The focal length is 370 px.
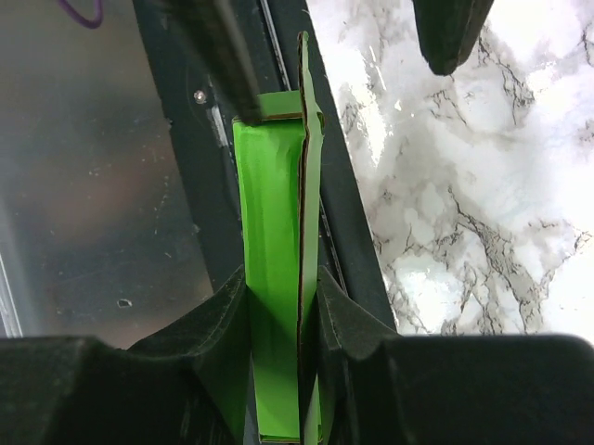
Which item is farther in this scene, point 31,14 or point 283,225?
point 31,14

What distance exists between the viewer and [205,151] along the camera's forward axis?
325 millimetres

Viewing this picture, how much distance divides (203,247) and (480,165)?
240 millimetres

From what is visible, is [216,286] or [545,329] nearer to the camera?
[545,329]

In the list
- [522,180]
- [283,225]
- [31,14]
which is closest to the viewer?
[283,225]

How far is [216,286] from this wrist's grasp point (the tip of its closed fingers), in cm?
20.6

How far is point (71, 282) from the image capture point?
1.479 feet

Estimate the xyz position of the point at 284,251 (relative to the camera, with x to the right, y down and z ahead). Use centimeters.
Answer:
(-0.5, 0.8, 11.0)

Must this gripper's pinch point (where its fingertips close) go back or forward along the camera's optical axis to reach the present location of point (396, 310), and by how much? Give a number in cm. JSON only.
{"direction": "forward", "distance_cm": 11.6}

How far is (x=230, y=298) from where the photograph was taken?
104 millimetres

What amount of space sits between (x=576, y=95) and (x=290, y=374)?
0.706 ft

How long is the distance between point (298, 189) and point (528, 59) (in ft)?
0.63

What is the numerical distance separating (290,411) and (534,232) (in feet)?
0.60

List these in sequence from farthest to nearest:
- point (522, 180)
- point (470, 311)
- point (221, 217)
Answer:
1. point (221, 217)
2. point (470, 311)
3. point (522, 180)

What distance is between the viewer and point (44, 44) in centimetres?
41.6

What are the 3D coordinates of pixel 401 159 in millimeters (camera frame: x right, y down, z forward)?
(70, -44, 250)

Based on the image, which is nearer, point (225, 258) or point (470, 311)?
point (470, 311)

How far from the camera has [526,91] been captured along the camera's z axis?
0.21m

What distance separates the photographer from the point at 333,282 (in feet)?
0.40

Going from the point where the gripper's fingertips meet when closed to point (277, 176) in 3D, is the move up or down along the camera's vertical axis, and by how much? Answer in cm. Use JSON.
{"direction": "up", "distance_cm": 3.3}

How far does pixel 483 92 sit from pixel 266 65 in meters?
0.16

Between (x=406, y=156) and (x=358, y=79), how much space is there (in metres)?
0.07

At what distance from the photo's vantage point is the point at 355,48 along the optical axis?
256 mm

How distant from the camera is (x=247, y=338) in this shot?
11.2 centimetres

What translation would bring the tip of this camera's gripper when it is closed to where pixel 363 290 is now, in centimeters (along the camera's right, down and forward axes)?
(5.5, 3.1, 12.8)

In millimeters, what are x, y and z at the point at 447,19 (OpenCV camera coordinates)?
(27, -37, 65)

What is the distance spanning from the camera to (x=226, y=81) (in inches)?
2.51
